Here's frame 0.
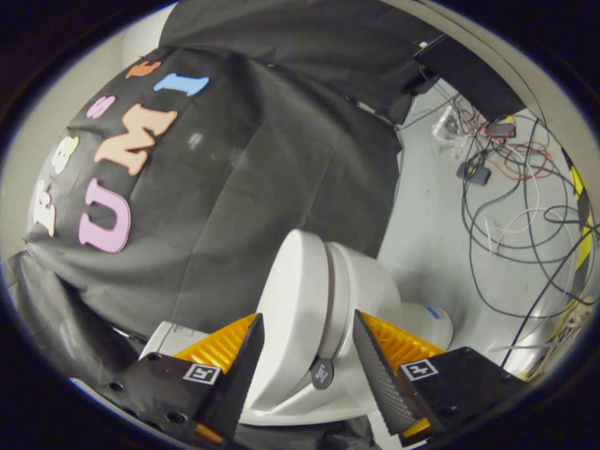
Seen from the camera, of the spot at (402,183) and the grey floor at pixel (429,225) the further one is the spot at (402,183).
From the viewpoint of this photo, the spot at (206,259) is 68.8 cm away.
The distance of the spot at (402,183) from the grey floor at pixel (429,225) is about 33.0 cm.
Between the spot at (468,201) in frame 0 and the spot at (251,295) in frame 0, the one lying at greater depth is the spot at (251,295) in frame 0.
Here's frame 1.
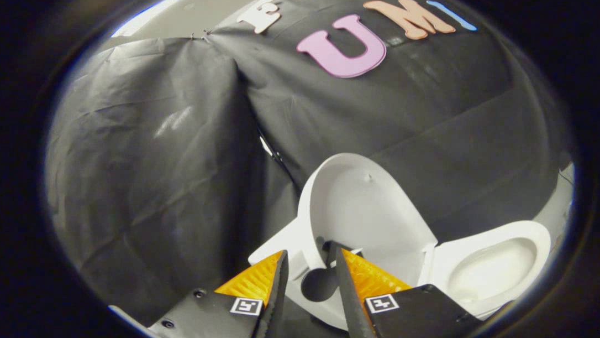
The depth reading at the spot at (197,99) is 50.3 cm.
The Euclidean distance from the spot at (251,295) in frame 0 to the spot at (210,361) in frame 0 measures 69.7 cm.
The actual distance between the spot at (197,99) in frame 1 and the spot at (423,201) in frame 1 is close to 91.2 cm.
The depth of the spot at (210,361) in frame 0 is 7.3 cm.
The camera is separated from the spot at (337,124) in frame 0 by 83.9 cm.
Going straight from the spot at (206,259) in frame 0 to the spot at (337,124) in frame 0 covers 83.2 cm.
